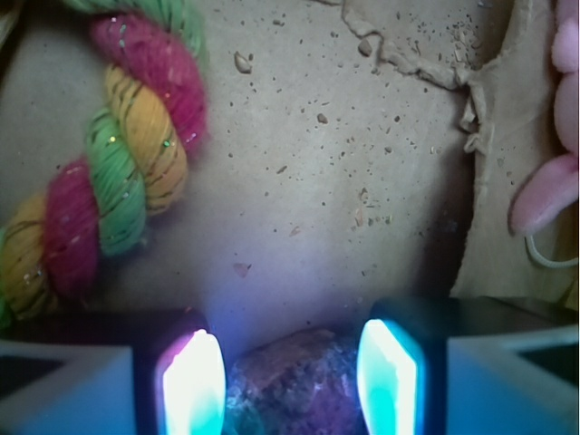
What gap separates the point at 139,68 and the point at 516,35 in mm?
101

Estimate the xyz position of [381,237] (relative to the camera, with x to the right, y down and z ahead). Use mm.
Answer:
(31, 5, 86)

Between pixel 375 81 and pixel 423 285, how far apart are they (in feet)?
0.204

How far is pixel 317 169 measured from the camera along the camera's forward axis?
81 mm

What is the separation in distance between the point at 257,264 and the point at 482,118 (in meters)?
0.078

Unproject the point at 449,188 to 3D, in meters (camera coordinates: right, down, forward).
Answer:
(0.053, -0.010, 0.089)

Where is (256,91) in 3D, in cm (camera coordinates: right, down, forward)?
(-0.5, -3.4, 7.7)

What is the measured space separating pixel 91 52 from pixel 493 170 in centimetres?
11.8

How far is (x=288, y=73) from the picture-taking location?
7.8cm

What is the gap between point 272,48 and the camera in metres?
0.076

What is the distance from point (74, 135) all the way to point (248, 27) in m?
0.052

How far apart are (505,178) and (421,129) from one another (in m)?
0.032

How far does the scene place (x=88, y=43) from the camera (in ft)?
0.237

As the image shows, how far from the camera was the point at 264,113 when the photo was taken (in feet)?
0.256

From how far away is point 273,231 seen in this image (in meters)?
0.081

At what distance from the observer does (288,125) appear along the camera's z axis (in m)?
0.079

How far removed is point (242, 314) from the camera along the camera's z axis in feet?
0.270

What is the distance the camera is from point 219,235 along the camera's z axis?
8.0 centimetres
